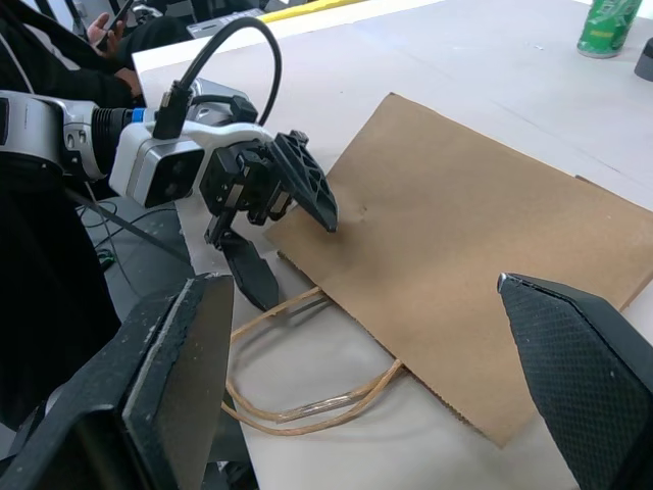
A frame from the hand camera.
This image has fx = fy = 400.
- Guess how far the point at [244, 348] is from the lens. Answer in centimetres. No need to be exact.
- Roughly 27 centimetres from the viewpoint.
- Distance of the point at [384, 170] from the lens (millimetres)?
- It's roughly 276 millimetres from the lens.
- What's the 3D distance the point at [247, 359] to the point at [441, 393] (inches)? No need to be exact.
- ~5 inches
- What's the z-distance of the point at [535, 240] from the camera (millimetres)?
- The depth is 220 millimetres.
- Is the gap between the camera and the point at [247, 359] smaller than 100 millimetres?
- no
